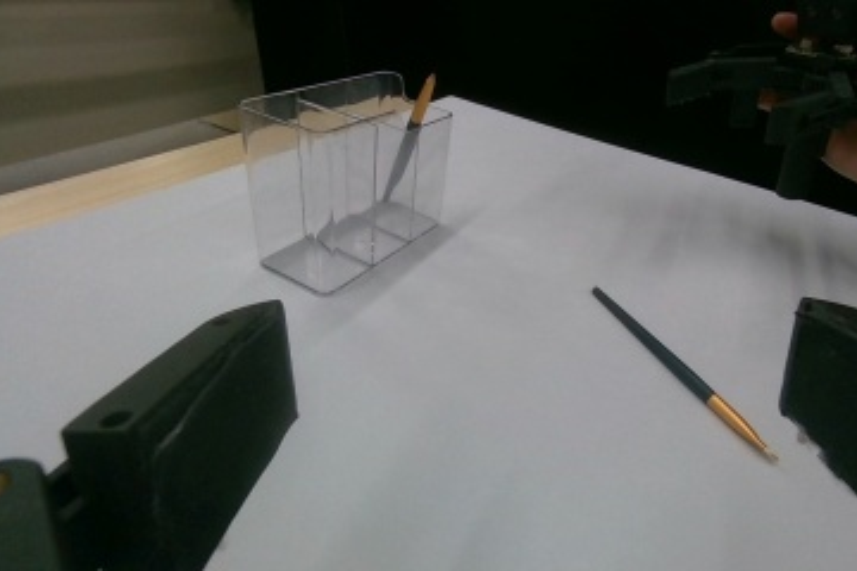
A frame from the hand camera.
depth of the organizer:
27.7 centimeters.
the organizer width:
12.8 centimeters.
